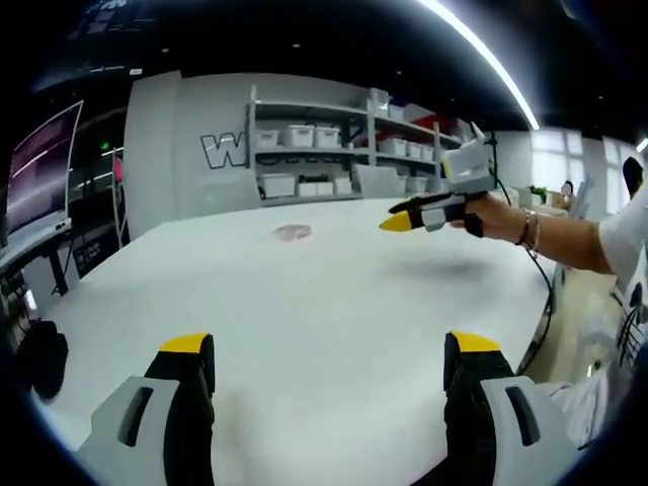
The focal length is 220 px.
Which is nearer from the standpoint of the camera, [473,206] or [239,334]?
[239,334]

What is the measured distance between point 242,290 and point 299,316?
103 mm

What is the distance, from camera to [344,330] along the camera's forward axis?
0.636ft

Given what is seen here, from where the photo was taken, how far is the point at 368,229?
0.609 meters

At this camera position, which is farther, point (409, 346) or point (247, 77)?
point (247, 77)

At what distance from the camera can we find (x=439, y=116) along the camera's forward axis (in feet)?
11.153

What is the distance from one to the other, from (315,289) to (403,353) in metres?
0.148

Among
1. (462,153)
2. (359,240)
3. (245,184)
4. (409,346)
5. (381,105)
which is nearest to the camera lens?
(409,346)

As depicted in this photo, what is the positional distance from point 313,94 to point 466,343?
10.665ft

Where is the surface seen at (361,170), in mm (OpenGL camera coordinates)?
(240, 532, -1459)

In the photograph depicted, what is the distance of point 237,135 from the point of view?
89.84 inches

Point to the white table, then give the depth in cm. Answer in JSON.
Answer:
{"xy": [333, 304], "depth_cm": 24.1}

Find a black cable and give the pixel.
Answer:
[550,305]

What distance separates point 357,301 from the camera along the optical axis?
9.66 inches

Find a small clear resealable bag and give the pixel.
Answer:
[293,233]

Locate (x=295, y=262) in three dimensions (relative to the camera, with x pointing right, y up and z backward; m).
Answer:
(-0.058, -0.031, -0.370)

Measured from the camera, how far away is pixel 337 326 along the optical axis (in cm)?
20.0

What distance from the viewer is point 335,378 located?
0.138m

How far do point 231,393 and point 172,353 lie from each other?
0.073 metres

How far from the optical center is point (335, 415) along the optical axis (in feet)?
0.344
